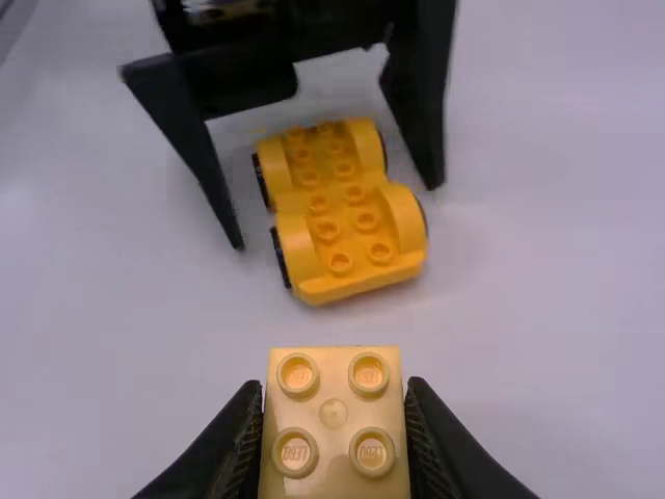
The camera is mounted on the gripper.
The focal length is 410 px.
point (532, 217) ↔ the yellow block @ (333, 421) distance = 15cm.
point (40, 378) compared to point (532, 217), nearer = Point (40, 378).
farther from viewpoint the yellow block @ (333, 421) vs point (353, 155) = Point (353, 155).
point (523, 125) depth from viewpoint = 23cm.
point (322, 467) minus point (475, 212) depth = -11cm.
